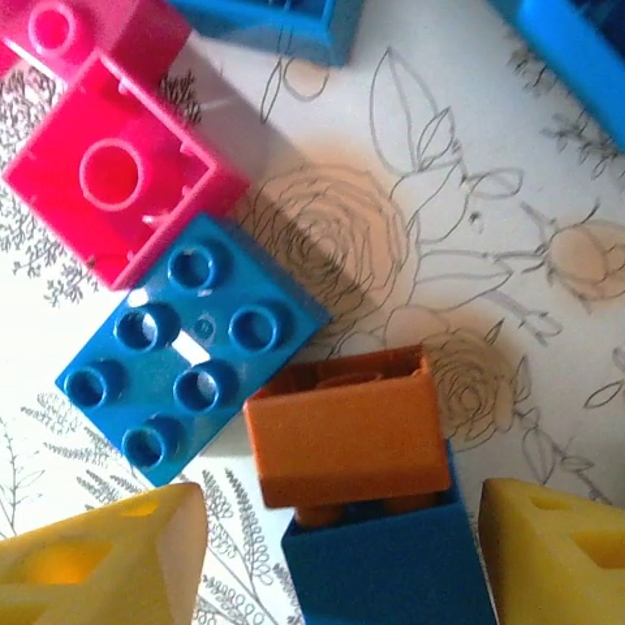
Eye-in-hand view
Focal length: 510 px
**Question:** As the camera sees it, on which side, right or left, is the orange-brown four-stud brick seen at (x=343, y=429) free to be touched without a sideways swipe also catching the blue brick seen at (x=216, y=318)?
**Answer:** Right

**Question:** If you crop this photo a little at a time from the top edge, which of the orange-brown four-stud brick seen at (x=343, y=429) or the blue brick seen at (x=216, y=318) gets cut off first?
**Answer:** The blue brick

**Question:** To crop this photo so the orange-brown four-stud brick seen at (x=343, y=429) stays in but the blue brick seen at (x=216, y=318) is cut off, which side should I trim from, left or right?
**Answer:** Left

